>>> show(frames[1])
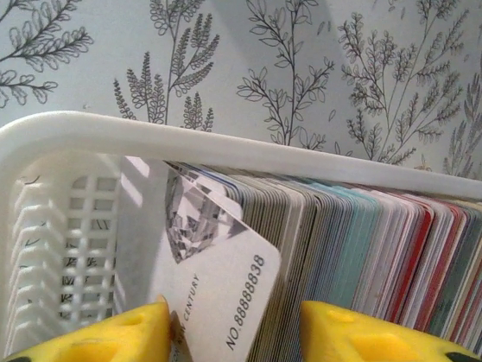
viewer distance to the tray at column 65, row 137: 3 inches
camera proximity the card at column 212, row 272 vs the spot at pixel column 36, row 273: the card at column 212, row 272
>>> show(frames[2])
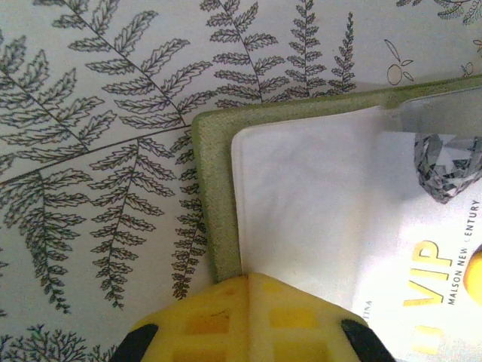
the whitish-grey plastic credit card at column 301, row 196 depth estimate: 4 inches
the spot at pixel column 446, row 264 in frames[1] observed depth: 5 inches
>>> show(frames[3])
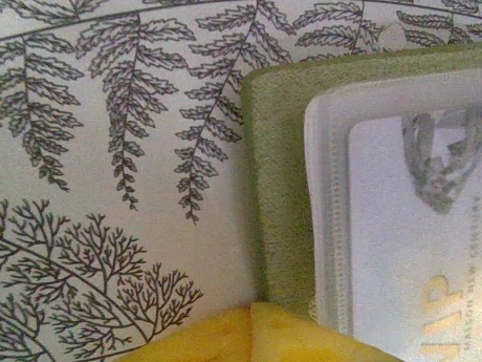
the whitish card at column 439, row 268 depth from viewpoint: 3 inches
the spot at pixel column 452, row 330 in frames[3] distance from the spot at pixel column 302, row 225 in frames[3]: 2 inches
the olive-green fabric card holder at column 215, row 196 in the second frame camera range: 3 inches
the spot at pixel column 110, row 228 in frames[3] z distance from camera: 3 inches
